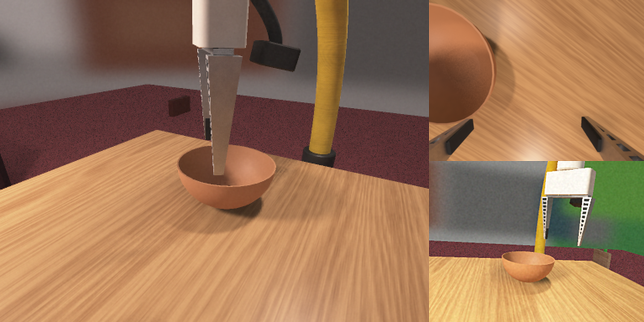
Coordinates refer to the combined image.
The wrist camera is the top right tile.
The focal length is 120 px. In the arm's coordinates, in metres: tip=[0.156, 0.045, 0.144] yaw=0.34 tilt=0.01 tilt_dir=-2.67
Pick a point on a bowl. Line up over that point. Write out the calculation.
Bowl: at (457, 67)
Going straight down, the gripper lands at: (533, 84)
Gap right in the image: about -0.169 m
Gap up in the image: about 0.045 m
Image right, in the arm's axes = (cos(yaw), sin(yaw)) = (cos(0.34), sin(0.34)) = (0.943, 0.333)
Image up, in the arm's axes = (-sin(yaw), cos(yaw)) = (-0.333, 0.943)
Move = gap right * image right + gap up * image up = -0.169 * (0.943, 0.333) + 0.045 * (-0.333, 0.943) = (-0.174, -0.014) m
Goal = tip + move = (0.156, 0.045) + (-0.174, -0.014) = (-0.018, 0.031) m
Distance to move = sqrt((-0.174)^2 + (-0.014)^2) = 0.175 m
Already lined up (within 0.02 m)? 0.175 >= 0.02, so no
